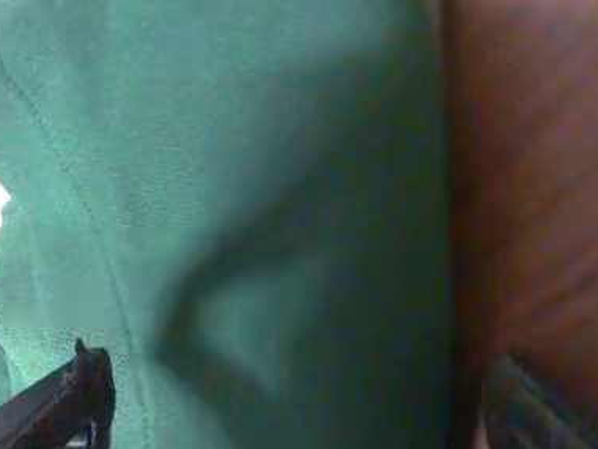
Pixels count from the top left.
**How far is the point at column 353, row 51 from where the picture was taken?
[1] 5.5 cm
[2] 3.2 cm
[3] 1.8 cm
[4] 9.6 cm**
[4]

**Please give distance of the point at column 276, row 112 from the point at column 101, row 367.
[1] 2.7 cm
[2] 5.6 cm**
[2]

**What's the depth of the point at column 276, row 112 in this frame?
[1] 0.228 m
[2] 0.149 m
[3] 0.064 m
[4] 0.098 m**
[4]

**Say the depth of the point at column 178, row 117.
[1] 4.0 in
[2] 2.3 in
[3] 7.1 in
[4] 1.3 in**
[1]

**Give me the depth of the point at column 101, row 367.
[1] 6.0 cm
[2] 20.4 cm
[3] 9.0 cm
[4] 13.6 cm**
[3]

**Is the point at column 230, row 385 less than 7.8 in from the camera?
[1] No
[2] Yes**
[2]

